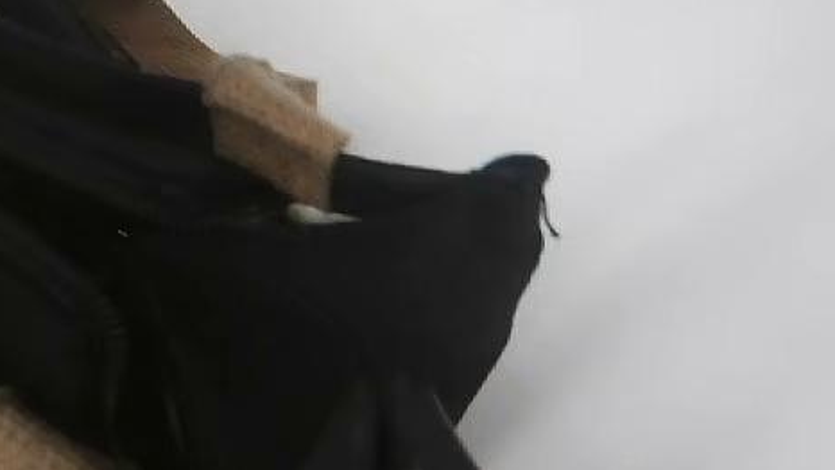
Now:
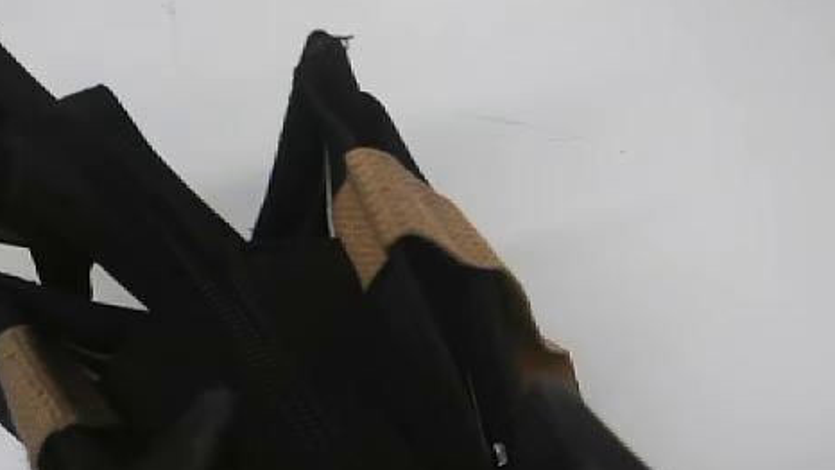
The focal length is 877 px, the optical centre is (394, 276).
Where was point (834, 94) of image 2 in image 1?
out of view
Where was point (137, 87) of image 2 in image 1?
out of view
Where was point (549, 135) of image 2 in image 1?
out of view
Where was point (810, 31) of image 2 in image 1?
out of view
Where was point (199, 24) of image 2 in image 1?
out of view
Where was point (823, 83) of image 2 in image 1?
out of view
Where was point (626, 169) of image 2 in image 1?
out of view
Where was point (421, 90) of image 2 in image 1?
out of view
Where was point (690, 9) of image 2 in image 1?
out of view
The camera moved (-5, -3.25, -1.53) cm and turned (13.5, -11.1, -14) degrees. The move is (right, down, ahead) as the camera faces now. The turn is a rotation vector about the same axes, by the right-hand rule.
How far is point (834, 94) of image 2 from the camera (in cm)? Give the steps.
Same point in image 1: out of view, so can't triangulate
Depth ~ 39.4 cm
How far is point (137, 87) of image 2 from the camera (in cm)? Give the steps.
Same point in image 1: out of view, so can't triangulate
Depth ~ 41.6 cm
